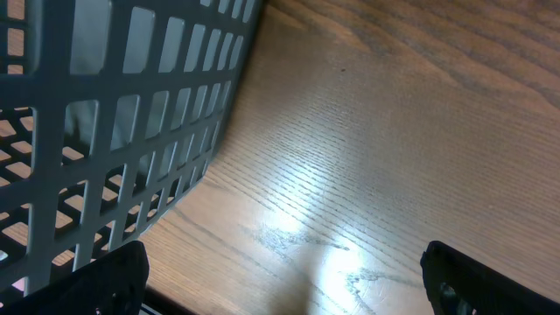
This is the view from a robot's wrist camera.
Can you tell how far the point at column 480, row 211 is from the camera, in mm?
I'd say 249 mm.
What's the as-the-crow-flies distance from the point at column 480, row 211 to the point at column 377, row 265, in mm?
109 mm
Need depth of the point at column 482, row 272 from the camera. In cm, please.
Approximately 6.9 cm.
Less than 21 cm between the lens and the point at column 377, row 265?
No.
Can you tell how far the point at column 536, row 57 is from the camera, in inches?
Close to 8.3 in.
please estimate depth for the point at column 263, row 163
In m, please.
The camera is 0.298 m from the point at column 263, row 163.
